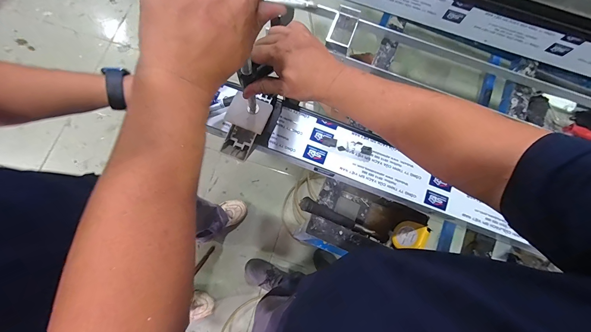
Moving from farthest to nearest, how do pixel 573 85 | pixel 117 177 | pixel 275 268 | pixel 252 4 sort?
pixel 275 268, pixel 573 85, pixel 252 4, pixel 117 177

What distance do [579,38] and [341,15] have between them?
51.9 centimetres

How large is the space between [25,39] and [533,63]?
7.657 feet

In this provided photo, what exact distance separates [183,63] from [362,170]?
16.50 inches

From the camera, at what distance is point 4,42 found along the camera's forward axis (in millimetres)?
1589

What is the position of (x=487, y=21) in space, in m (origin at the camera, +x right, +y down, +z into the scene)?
(0.437, -0.329, 0.651)

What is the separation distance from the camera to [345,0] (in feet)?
2.407

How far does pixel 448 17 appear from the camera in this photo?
678 mm

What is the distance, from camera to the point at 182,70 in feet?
0.774

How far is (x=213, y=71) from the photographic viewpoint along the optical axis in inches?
9.89

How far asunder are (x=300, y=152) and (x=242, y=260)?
37.36 inches

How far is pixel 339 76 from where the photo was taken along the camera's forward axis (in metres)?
0.374

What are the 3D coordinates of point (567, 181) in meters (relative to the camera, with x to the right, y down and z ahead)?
(0.229, 0.013, 0.241)

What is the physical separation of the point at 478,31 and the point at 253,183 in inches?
42.63

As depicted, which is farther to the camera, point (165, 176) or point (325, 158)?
point (325, 158)

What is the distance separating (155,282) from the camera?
18.9 cm

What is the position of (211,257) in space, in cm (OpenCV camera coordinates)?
(-39.4, 42.8, 133.6)

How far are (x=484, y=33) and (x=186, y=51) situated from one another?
73.9cm

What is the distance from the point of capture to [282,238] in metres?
1.379

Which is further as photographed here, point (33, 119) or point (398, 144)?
point (33, 119)

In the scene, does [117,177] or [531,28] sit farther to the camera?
[531,28]

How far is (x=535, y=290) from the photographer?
0.216m

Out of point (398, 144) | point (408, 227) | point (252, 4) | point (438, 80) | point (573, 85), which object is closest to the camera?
point (252, 4)
